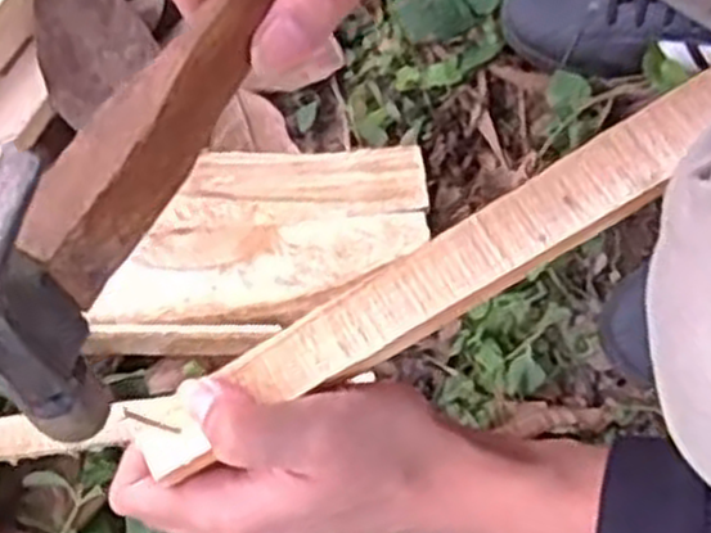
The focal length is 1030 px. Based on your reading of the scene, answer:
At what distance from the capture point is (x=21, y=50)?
67.9cm

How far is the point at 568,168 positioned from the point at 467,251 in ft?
0.16

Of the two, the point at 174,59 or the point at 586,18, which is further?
the point at 586,18

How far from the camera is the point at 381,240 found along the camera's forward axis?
25.03 inches

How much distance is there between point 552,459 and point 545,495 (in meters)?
0.01

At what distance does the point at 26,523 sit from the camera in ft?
1.95

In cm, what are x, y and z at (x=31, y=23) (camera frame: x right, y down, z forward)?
(-21.5, -16.1, 68.0)

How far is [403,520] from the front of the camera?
0.37 meters

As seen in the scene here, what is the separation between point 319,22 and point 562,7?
0.40 meters

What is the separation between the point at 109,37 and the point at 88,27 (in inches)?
0.61

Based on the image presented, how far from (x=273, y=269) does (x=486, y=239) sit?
288 mm

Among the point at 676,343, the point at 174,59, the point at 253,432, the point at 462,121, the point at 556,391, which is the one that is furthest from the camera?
the point at 462,121

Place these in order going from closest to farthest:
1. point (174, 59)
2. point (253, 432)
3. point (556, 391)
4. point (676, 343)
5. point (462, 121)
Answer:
point (676, 343) → point (174, 59) → point (253, 432) → point (556, 391) → point (462, 121)

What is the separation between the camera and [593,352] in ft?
2.04

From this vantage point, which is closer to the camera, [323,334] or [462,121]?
[323,334]

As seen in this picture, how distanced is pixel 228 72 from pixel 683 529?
21.4cm

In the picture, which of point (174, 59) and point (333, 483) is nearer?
point (174, 59)

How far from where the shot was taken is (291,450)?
1.120 feet

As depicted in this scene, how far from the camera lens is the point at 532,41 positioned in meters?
0.68

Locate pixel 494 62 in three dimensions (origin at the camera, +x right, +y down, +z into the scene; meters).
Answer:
(0.092, -0.135, 0.689)

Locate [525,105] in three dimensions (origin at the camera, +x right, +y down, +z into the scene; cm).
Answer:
(11.2, -10.6, 68.8)

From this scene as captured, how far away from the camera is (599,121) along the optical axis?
64.8cm

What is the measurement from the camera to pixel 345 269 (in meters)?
0.64
